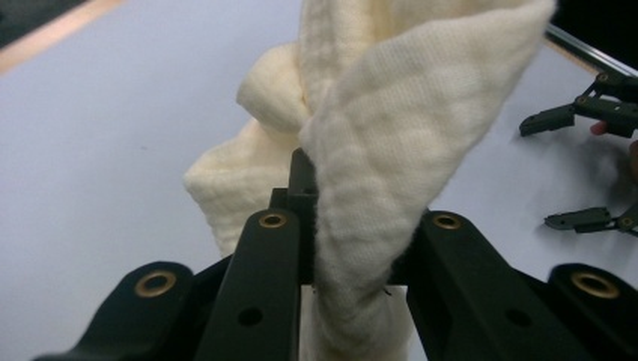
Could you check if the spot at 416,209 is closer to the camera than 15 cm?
yes
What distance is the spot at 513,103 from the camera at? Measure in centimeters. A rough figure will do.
32 cm
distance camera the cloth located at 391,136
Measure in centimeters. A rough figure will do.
7 cm
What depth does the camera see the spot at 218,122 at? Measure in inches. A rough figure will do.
11 in
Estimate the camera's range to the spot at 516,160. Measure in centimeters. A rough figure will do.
29 cm
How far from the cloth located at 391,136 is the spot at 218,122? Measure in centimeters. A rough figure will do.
23 cm
